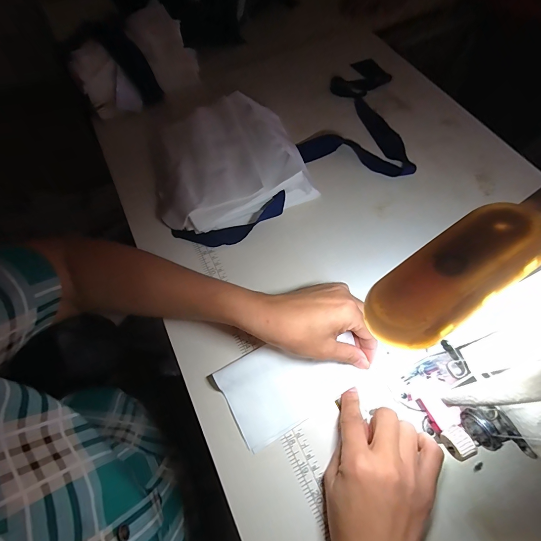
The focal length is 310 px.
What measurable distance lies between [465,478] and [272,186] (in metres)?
0.348

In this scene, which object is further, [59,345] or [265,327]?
[59,345]

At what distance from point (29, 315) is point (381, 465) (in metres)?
0.298

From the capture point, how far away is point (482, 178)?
16.32 inches

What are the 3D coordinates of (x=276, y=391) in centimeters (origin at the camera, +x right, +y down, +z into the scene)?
(0.6, 12.2, 31.0)

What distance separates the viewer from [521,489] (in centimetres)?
27.2

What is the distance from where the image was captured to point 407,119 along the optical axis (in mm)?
488

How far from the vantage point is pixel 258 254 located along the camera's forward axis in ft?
1.351

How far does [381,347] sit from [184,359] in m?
0.210

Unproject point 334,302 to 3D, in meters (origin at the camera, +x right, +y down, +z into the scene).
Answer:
(0.058, 0.029, 0.278)

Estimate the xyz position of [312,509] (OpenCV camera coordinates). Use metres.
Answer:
(0.037, 0.209, 0.270)

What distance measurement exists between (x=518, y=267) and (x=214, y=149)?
366mm

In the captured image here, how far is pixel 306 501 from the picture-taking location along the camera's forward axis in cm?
27.3

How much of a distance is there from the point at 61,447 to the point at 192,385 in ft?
0.380

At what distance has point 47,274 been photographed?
265 mm

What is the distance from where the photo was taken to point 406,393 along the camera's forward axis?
309 millimetres

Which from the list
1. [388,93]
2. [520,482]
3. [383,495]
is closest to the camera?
[383,495]

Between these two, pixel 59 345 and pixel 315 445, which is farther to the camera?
pixel 59 345

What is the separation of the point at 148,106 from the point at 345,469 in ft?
1.839

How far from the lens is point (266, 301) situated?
290 millimetres

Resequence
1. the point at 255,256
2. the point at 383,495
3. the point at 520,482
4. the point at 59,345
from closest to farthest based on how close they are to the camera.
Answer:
the point at 383,495, the point at 520,482, the point at 255,256, the point at 59,345

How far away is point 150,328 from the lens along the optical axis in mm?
830
